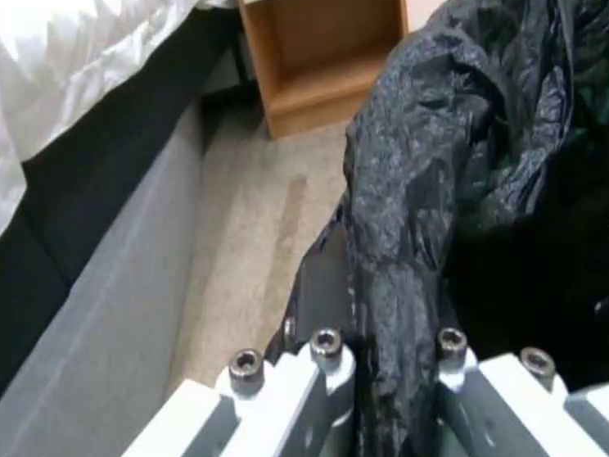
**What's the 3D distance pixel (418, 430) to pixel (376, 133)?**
Roughly 6.6 centimeters.

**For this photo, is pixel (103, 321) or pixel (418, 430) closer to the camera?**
Pixel (418, 430).

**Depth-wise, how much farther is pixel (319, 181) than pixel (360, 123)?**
Roughly 78.1 centimeters.

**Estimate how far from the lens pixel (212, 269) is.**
Roughly 78.9 centimeters.

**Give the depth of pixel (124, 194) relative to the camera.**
Roughly 61.2 centimeters.

